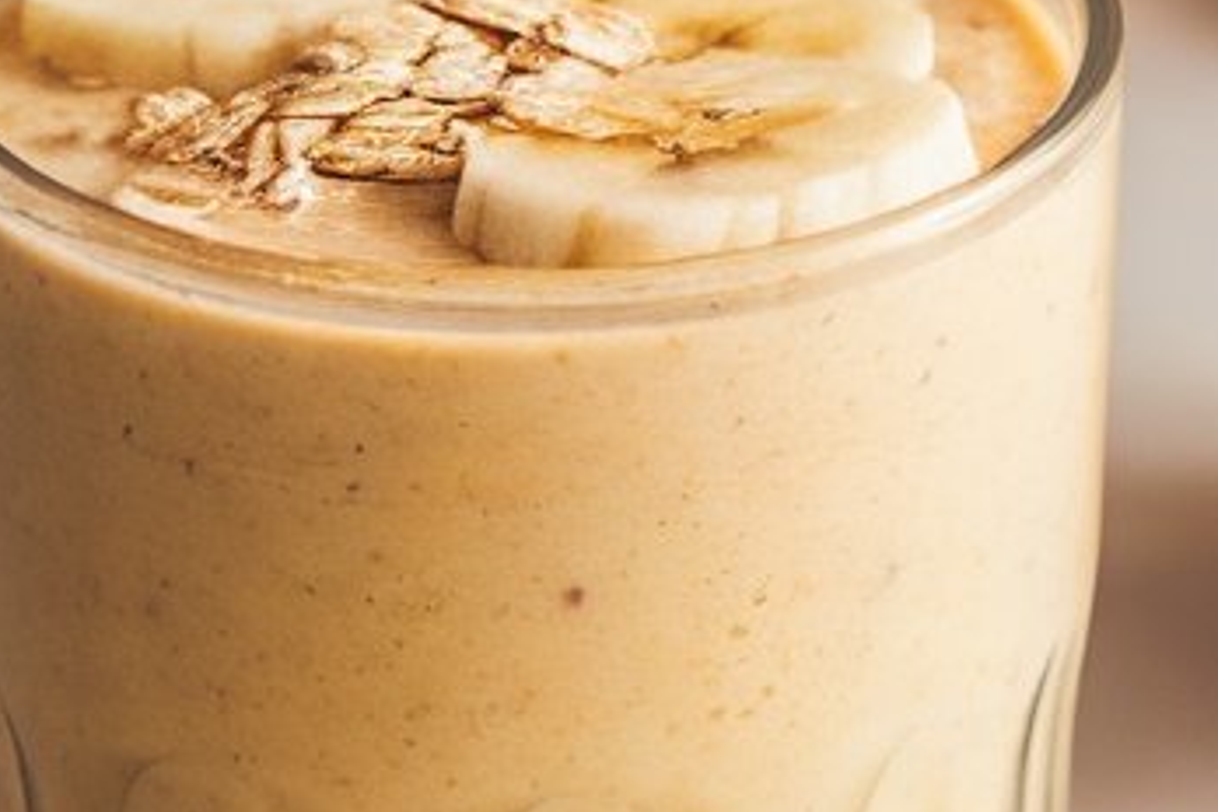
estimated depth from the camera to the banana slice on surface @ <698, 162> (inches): 22.2
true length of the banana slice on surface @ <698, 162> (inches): 1.4
